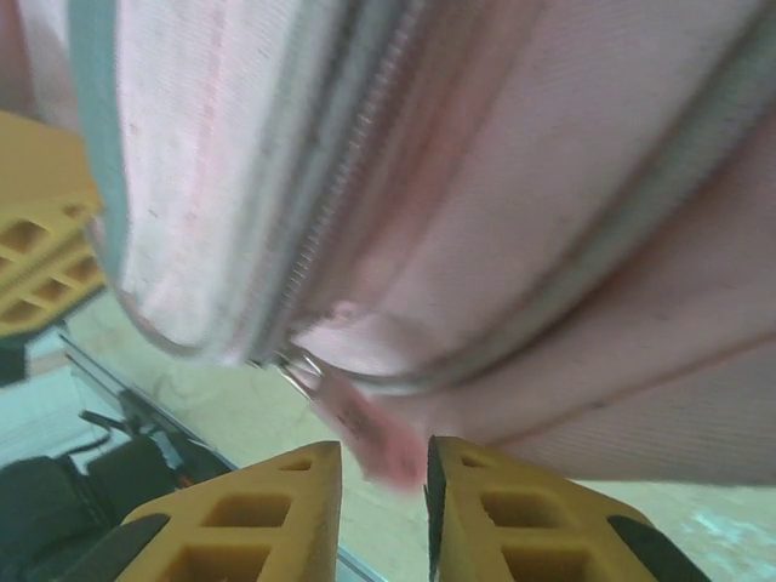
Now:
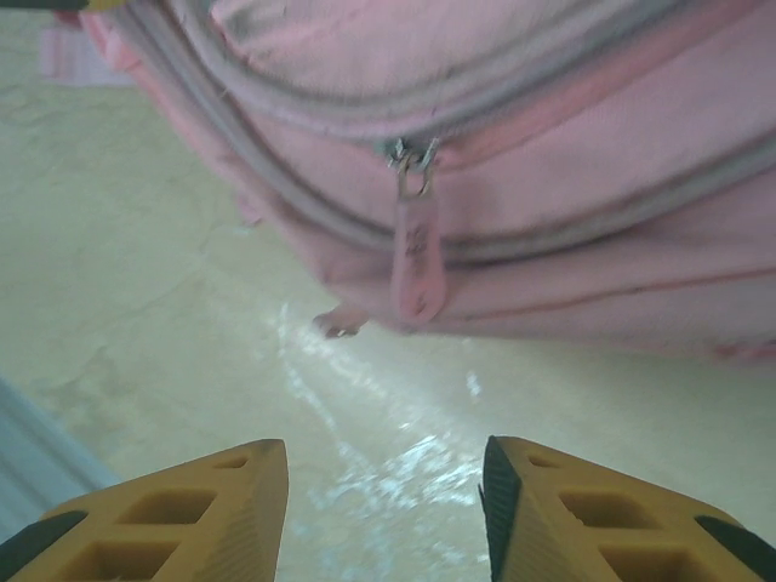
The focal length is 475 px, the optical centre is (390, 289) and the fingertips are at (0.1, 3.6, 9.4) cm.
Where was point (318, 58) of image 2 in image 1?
[174, 313]
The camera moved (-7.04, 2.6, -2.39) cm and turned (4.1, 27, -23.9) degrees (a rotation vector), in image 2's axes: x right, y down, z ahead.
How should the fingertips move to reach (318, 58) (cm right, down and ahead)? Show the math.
Match in image 1: (174, 313)
Lens distortion: small
Corrected for the turn = (174, 313) rotated by (-4.1, -27, 23.9) degrees = (-191, 174)
Disparity in x = -191 - 318 = -509 px
Pixels from centre = -191 - 390 = -581 px
Depth = (focal length * move right - pixels from centre * move ahead) / disparity = (475 * (-7.04) - (-581) * (-2.39)) / (-509) = (-3344 - 1388.59) / (-509) = -4732.59 / (-509) = 9.3 cm
Right of the camera = (x - centre x) * depth / focal length = (318 - 390) * 9.3 / 475 = -1.4 cm
Down from the camera = (y - centre y) * depth / focal length = (58 - 289) * 9.3 / 475 = -4.5 cm
From the fingertips = (right, down, depth) - fingertips = (-1.4, -4.5, 9.3) - (0.1, 3.6, 9.4) = (-1.5, -8.1, -0.1) cm
Between the fingers? no
